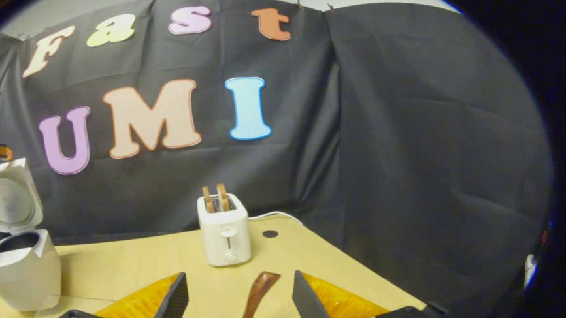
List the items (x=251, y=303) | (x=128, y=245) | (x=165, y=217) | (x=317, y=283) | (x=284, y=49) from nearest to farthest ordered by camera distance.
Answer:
(x=317, y=283) → (x=251, y=303) → (x=128, y=245) → (x=165, y=217) → (x=284, y=49)

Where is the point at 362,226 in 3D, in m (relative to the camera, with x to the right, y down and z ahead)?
(0.391, 0.342, 0.904)

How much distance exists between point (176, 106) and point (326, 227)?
3.032 ft

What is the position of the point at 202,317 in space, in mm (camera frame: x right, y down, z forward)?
(-147, 362, 288)

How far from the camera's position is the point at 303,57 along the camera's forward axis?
3.072ft

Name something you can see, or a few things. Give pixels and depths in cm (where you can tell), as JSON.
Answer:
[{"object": "handle", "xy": [259, 292], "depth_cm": 23.6}, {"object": "rice cooker", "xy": [17, 266]}, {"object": "white toaster", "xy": [223, 236], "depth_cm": 46.6}, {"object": "table", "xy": [137, 266], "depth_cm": 42.3}]

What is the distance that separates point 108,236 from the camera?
1.946 ft

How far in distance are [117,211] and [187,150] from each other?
0.412 metres

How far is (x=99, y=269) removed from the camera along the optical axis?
35.5 cm

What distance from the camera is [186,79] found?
0.722 m

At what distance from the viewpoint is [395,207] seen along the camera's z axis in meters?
0.783

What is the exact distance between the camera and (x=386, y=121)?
0.818 m

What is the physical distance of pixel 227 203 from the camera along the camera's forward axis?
22.34 inches

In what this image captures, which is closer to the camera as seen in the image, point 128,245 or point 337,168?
point 128,245

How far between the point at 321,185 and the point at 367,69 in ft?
2.247

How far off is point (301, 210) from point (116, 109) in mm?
945

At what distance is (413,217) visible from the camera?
0.708 m

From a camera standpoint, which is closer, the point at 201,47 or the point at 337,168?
the point at 201,47
